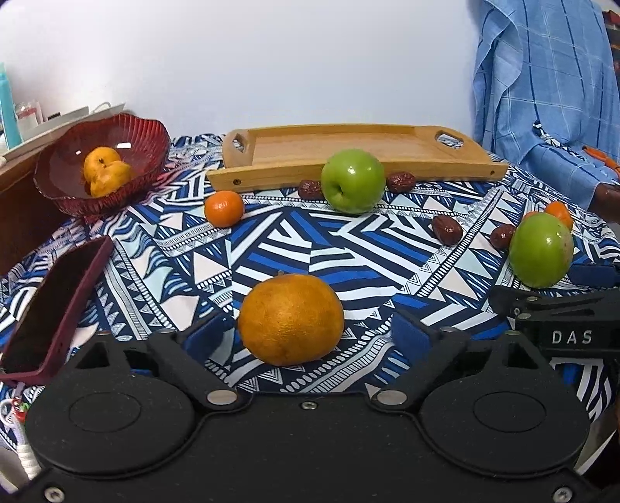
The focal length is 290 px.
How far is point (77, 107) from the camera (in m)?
0.533
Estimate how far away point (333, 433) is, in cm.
5.0
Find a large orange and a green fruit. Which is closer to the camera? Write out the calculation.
Large orange: at (291, 317), depth: about 11.5 cm
Green fruit: at (352, 175), depth: about 22.6 cm
Comparison: 11.5 < 22.6
Answer: large orange
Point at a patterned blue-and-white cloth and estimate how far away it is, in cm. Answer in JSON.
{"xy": [173, 267], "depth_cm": 20.3}
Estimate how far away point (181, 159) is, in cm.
46.0
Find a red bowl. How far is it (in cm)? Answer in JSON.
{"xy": [140, 142], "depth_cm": 37.7}
